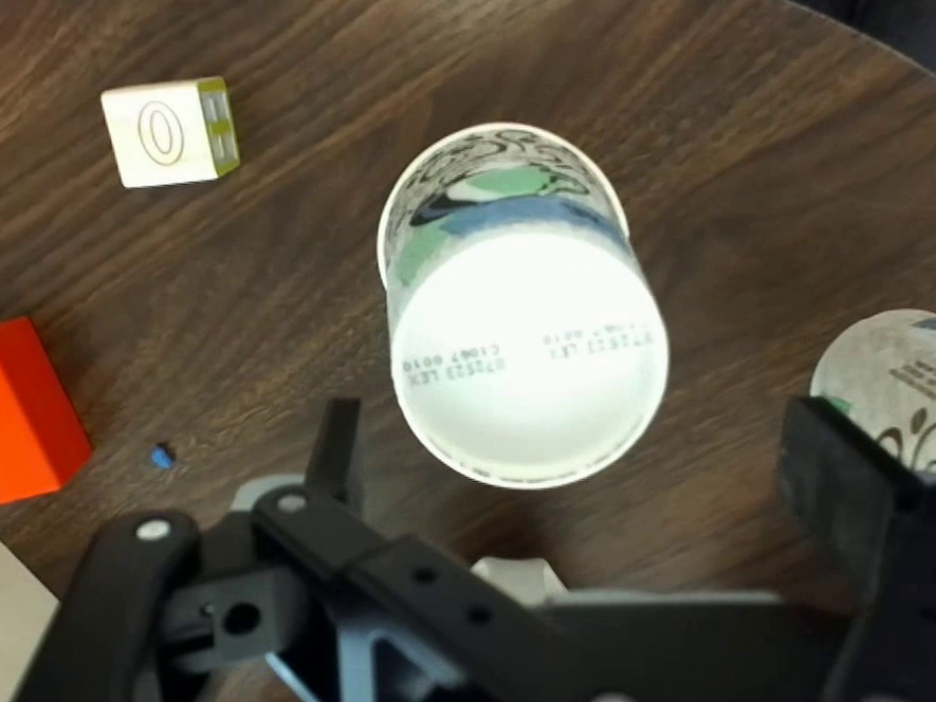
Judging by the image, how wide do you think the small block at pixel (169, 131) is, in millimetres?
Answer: 39
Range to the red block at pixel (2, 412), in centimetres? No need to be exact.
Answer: 27
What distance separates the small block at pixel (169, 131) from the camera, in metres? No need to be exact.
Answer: 0.24
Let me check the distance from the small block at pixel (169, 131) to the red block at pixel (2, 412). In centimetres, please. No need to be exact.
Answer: 12
